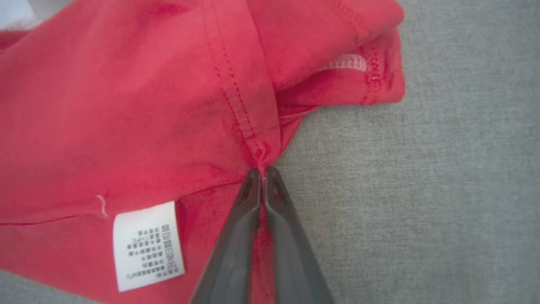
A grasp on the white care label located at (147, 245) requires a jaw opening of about 2.9 centimeters.
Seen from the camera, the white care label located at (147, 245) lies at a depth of 9.4 centimeters.
